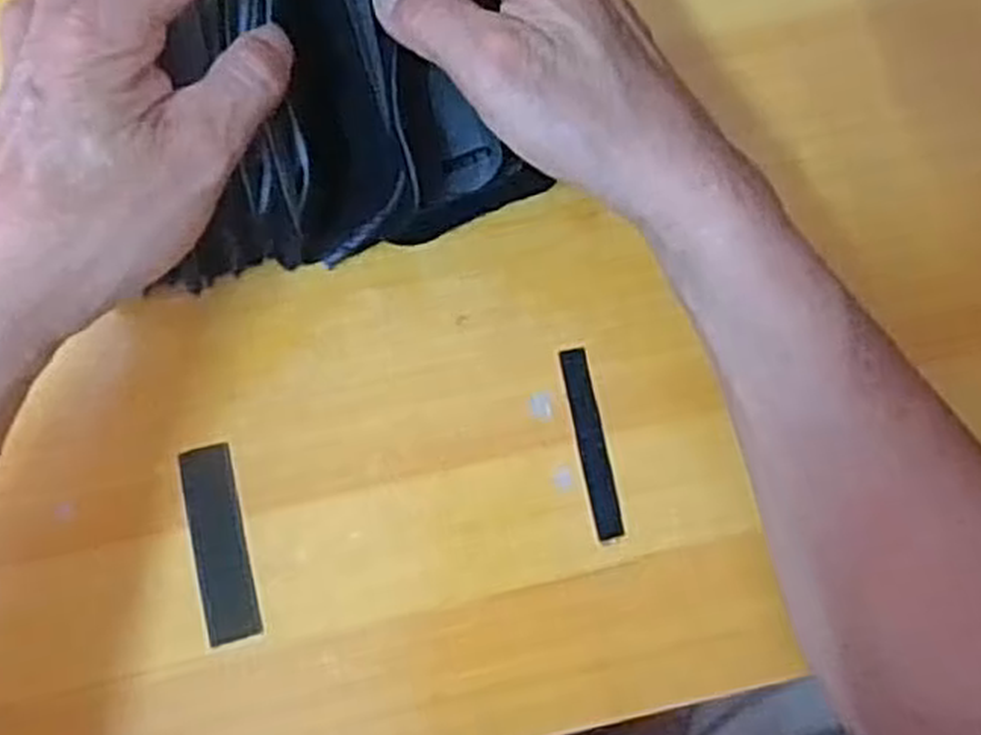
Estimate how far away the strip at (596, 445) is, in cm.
37.2
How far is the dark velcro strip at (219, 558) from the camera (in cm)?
35.8
